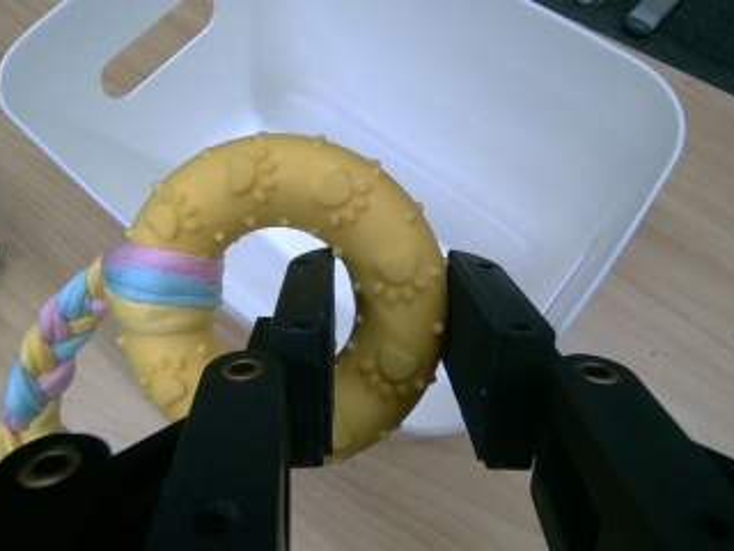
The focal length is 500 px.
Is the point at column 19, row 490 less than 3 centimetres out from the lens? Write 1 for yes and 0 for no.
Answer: 0
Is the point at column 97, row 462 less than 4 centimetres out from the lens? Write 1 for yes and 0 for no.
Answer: 0
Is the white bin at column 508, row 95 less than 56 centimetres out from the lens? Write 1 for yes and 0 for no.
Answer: 1
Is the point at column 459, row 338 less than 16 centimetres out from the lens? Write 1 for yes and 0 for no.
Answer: 1
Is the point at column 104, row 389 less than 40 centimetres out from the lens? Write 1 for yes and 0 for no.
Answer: 1
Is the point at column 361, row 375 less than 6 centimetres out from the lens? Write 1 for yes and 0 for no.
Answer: 0
